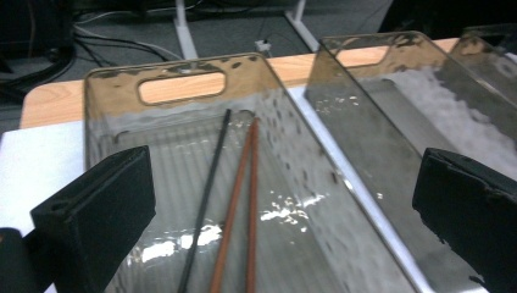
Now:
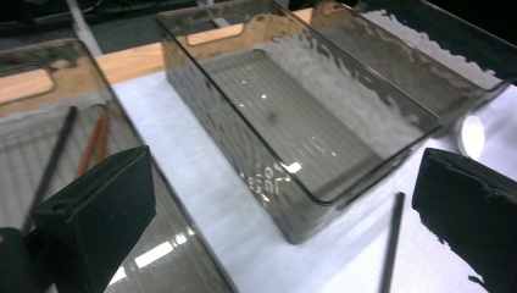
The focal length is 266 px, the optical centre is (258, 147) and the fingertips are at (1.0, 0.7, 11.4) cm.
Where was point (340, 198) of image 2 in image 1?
out of view
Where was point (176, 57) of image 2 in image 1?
[328, 77]
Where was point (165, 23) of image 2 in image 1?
[327, 46]
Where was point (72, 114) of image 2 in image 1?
[227, 115]
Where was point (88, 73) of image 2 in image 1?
[254, 82]
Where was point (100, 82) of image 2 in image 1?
[265, 91]
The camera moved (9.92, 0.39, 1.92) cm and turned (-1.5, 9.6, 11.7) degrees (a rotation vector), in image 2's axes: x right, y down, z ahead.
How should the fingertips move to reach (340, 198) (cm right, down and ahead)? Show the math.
Match in image 1: out of view, so can't triangulate
Depth ≈ 16.6 cm
Right of the camera = (x − centre x) × depth ÷ focal length = (340 − 258) × 16.6 ÷ 266 = 5.1 cm
Down from the camera = (y − centre y) × depth ÷ focal length = (198 − 147) × 16.6 ÷ 266 = 3.2 cm
From the fingertips = (right, down, depth) − fingertips = (5.1, 3.2, 16.6) − (1.0, 0.7, 11.4) = (4.1, 2.5, 5.2) cm
Between the fingers? no
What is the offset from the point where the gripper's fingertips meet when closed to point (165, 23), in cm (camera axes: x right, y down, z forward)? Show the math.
Match in image 1: (327, 46)
Lens distortion: small
Without the rotation = (327, 46) rotated by (1.5, -9.6, -11.7) degrees = (260, 33)
Parallax in x = 260 − 165 = 95 px
Pixels from centre = 260 − 258 = 2 px
Depth = (focal length × move right − pixels from centre × move ahead) ÷ parallax = (266 × 9.92 − 2 × 1.92) ÷ 95 = (2638.72 − 3.84) ÷ 95 = 2634.88 ÷ 95 = 27.7 cm
Right of the camera ≈ -9.9 cm
Down from the camera ≈ -13.0 cm
From the fingertips = (right, down, depth) − fingertips = (-9.9, -13.0, 27.7) − (1.0, 0.7, 11.4) = (-10.9, -13.7, 16.3) cm
Between the fingers? no
